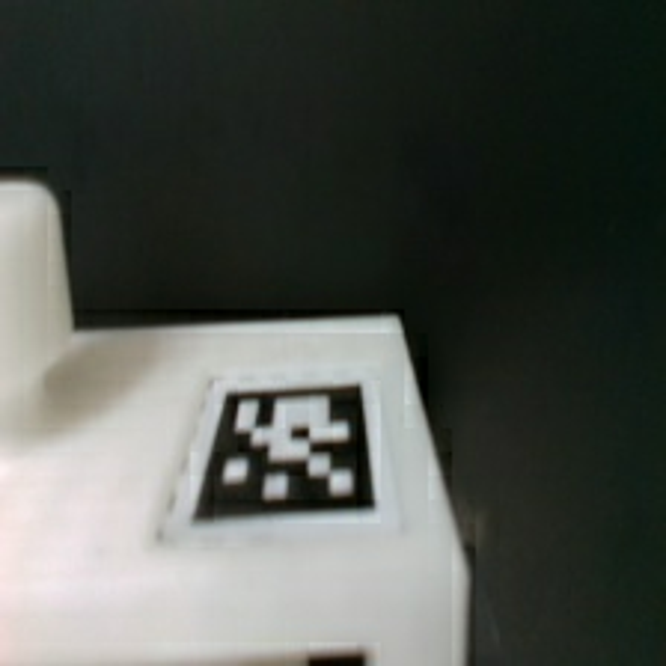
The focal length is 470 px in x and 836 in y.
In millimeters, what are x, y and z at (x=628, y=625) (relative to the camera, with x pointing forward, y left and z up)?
(104, -64, -37)

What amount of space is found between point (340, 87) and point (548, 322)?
4.7 cm

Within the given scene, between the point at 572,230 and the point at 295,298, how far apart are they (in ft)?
0.170

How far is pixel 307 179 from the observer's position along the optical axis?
86mm

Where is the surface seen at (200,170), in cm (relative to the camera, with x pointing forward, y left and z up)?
(8.5, 2.5, 1.6)

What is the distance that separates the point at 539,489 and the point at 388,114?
0.054 metres

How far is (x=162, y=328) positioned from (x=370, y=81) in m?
0.047

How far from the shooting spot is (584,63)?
3.22 inches

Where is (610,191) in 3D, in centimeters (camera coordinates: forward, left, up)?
(8.6, -5.0, 1.4)

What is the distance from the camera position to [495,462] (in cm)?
9.6

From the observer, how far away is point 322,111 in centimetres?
8.3

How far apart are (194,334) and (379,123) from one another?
0.041 m

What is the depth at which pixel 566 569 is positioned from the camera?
101 millimetres

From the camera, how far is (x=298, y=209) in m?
0.087

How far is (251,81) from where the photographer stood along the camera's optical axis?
3.25 inches

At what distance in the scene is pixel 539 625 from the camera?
0.340 feet

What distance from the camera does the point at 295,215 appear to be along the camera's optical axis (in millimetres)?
87
